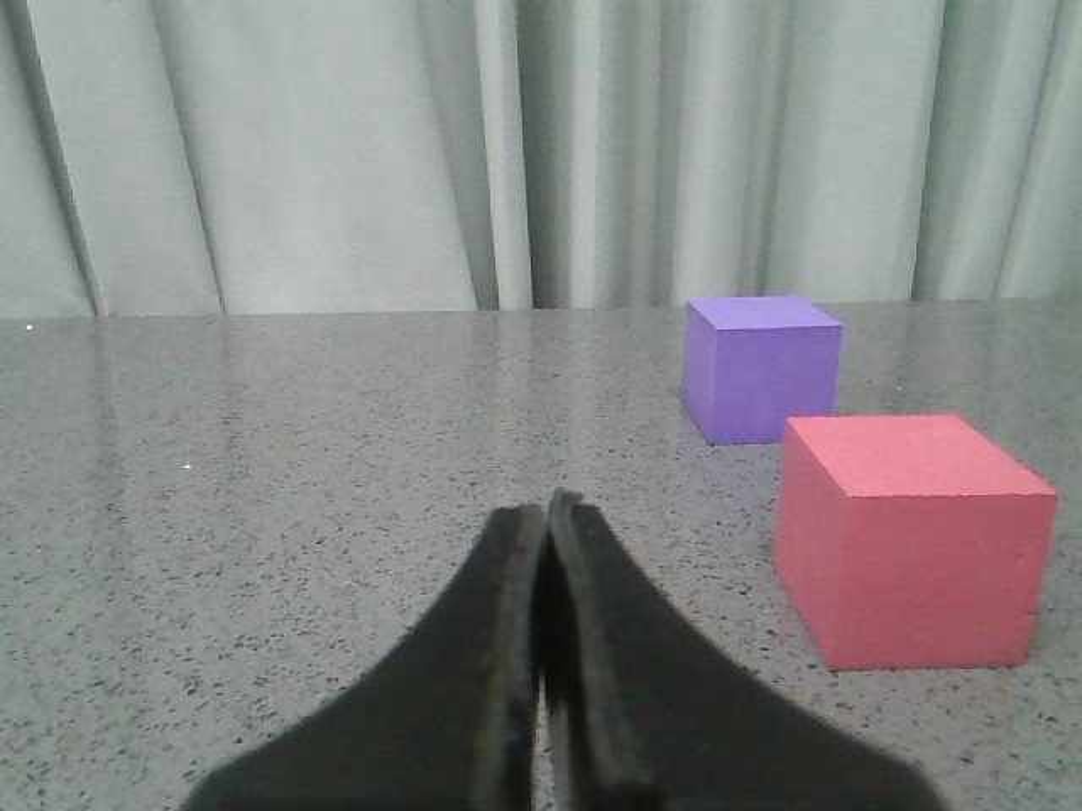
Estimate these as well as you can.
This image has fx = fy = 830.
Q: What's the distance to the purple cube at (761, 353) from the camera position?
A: Depth: 393 mm.
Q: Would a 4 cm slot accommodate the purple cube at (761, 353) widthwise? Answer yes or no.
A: no
